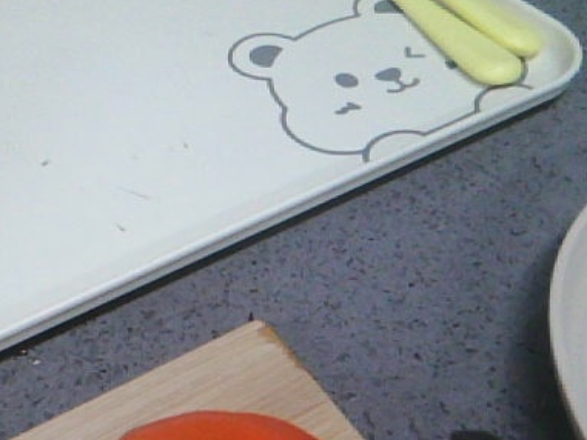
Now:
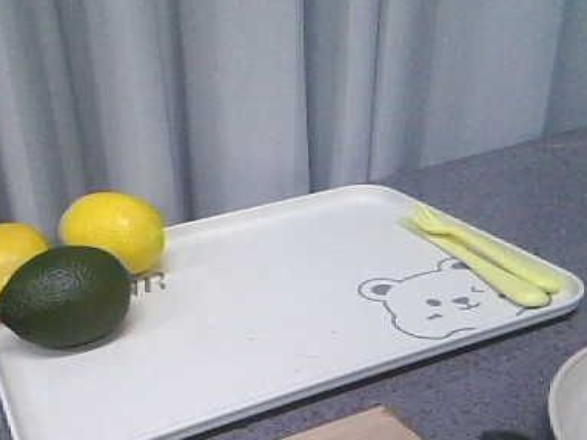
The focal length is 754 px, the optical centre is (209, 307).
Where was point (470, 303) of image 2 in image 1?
[403, 81]
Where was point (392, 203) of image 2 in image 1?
out of view
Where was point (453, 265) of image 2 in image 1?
[377, 5]
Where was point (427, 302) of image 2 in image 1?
[337, 79]
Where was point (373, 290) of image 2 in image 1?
[252, 56]
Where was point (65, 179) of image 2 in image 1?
out of view
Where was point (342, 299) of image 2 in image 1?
[203, 77]
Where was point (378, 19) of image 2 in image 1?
out of view
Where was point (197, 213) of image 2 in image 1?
out of view
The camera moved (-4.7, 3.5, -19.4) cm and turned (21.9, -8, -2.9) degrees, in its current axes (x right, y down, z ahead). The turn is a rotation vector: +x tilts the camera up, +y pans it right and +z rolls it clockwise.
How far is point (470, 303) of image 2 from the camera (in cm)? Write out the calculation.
Match in image 1: (403, 81)
Lens distortion: small
Corrected for the turn = (403, 81) rotated by (-21.9, 8, 2.9) degrees = (516, 386)
Shift in y = 386 - 303 = 83 px
Pixels from centre = 386 - 307 = 79 px
Depth = (focal length * move down - pixels from centre * move ahead) / shift = (754 * 3.5 - 79 * (-19.4)) / 83 = (2639 - (-1532.6)) / 83 = 4171.6 / 83 = 50.3 cm
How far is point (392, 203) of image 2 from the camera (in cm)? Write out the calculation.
Match in image 1: out of view, so can't triangulate
Depth: about 66.7 cm
